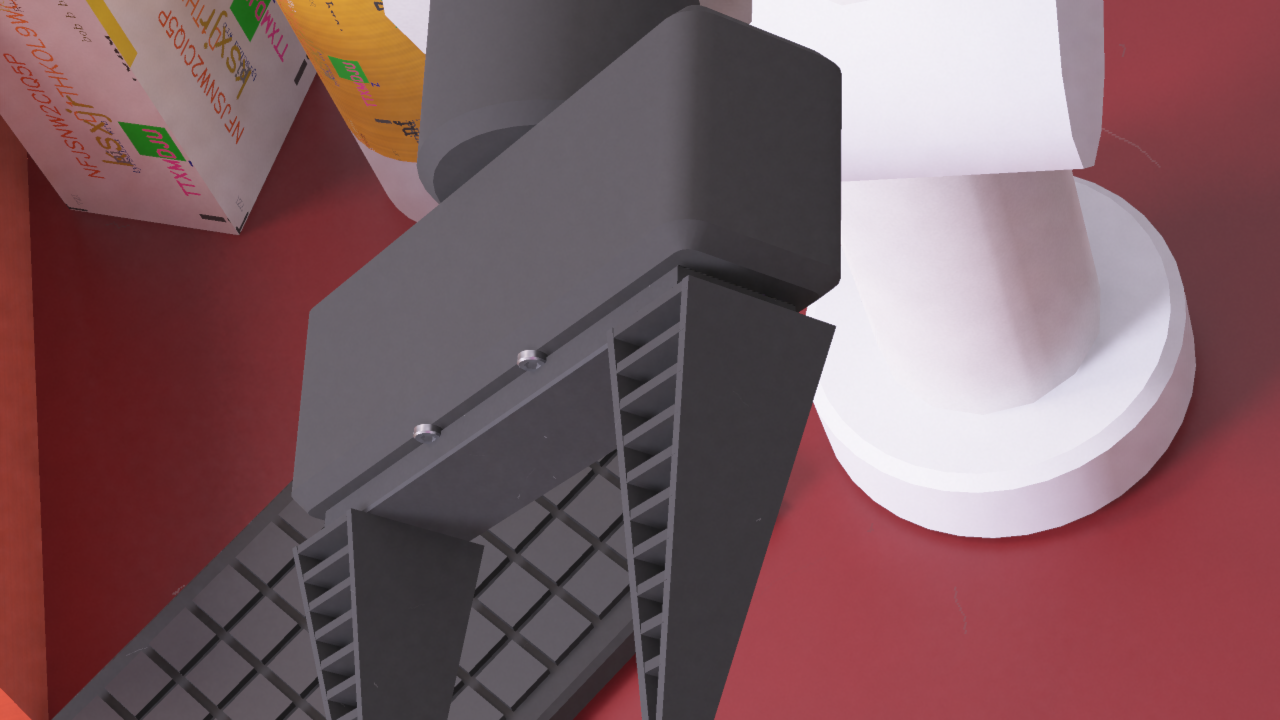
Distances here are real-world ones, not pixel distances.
**Measure the spot at (182, 98) to the spot at (31, 14), straight line. Round it.**
Just about 0.06 m.

**Who's farther from the camera here, the spot at (864, 224) or the spot at (31, 14)?**
The more distant is the spot at (31, 14).

**What distance is the spot at (35, 384) from the camera at? Round it.**
1.00 m, roughly.

**quick q: the spot at (864, 255) under 0.36 m from the cam? True or false?**
false

**distance from camera to the spot at (536, 575)? Round it.**
Around 0.89 m.

**What's the distance from my viewpoint to the spot at (46, 695)? Round it.**
Maybe 0.93 m.

**How far off is the spot at (182, 98) from whoever took this picture? Round it.**
Estimated at 0.97 m.

**how far between the spot at (46, 695) and the spot at (864, 255)
Round it.**
I'd say 0.31 m.

